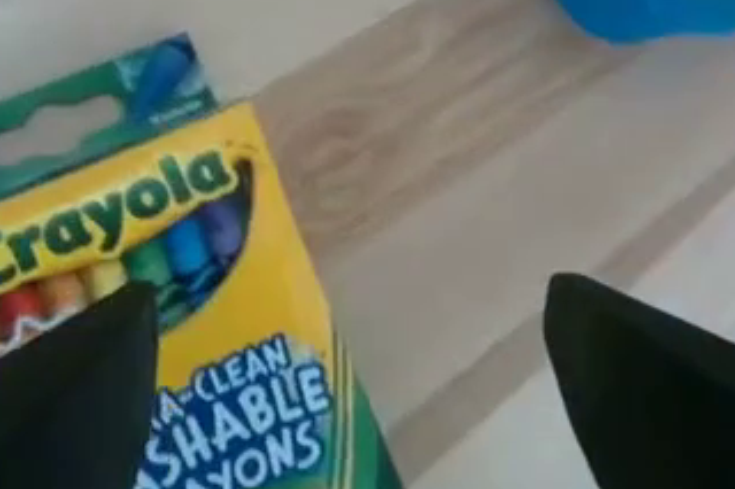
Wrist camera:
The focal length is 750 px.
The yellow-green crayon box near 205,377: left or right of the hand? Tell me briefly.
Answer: For alignment with the yellow-green crayon box near 205,377, the direction of travel is left.
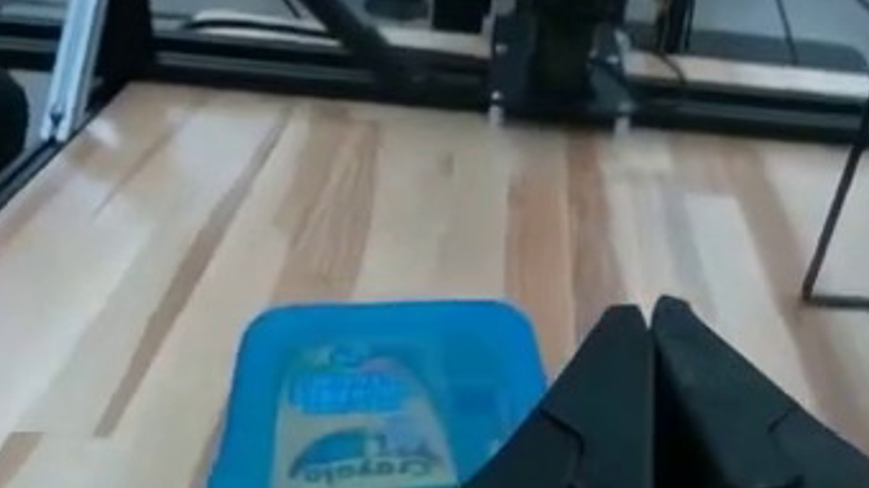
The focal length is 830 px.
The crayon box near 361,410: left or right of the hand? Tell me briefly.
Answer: For alignment with the crayon box near 361,410, the direction of travel is left.
